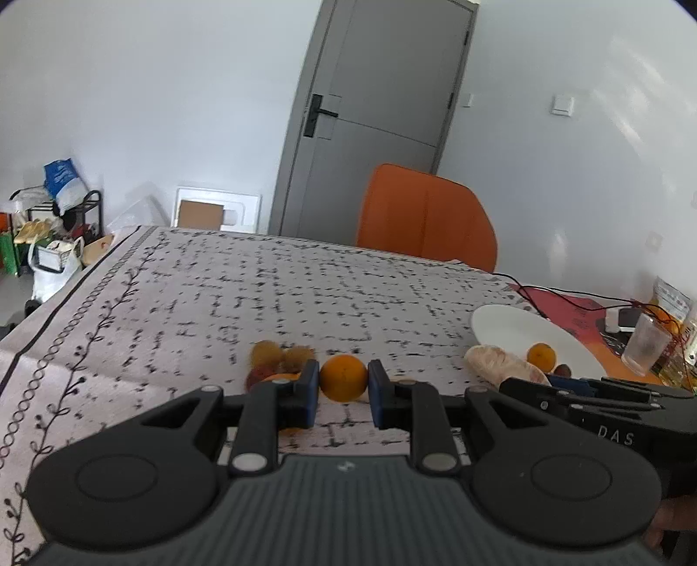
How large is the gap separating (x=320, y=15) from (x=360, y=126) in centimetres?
68.1

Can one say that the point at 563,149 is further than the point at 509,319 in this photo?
Yes

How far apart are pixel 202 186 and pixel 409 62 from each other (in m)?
1.317

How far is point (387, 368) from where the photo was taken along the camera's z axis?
11.73 inches

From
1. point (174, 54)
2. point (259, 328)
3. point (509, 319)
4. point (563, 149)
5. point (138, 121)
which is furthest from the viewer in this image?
point (138, 121)

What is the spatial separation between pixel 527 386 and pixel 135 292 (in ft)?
1.202

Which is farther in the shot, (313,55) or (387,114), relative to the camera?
(387,114)

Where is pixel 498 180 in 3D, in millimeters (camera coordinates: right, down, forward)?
(684, -498, 1282)

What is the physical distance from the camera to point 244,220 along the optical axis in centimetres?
165.3

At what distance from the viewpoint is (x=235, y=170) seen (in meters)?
1.542

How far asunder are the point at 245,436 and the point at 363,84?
1.793 m

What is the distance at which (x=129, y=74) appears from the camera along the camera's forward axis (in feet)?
3.670

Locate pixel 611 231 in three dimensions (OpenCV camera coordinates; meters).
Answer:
(0.831, -0.185, 0.746)

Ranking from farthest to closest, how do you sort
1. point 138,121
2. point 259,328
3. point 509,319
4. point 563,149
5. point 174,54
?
point 138,121, point 174,54, point 563,149, point 509,319, point 259,328

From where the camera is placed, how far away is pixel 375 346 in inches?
12.68

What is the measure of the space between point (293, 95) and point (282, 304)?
1.488 metres

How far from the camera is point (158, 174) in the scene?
56.53 inches

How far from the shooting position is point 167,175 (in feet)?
4.775

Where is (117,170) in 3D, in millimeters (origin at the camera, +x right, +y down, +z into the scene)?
(-1241, -654, 1354)

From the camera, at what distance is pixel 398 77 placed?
1476 millimetres

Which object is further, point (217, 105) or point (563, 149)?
point (217, 105)

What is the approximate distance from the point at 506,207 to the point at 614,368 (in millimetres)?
975

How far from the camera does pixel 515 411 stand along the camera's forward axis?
0.260 ft
